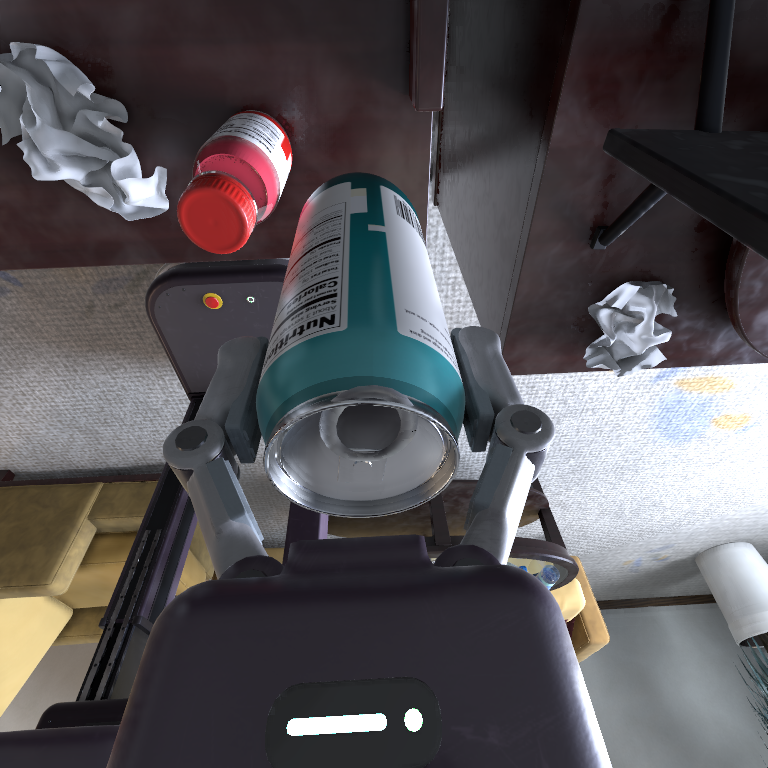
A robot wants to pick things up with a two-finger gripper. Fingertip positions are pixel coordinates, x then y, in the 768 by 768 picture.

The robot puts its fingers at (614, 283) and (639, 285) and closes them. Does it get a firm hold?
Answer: No

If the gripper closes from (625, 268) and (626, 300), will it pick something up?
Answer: Yes

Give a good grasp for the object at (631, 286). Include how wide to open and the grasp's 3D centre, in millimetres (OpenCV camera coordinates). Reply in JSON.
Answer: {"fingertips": [[604, 276], [607, 312]], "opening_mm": 54, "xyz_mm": [264, -105, 494]}

